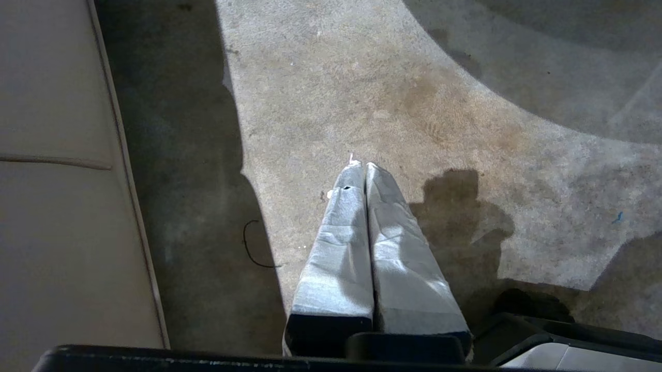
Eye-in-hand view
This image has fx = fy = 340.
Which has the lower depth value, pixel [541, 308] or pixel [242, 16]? Pixel [541, 308]
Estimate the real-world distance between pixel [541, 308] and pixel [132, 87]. About 75.0 cm
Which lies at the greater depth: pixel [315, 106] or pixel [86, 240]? Pixel [315, 106]
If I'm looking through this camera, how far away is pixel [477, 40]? About 58.7 cm
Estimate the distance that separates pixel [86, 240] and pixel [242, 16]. About 44.4 cm
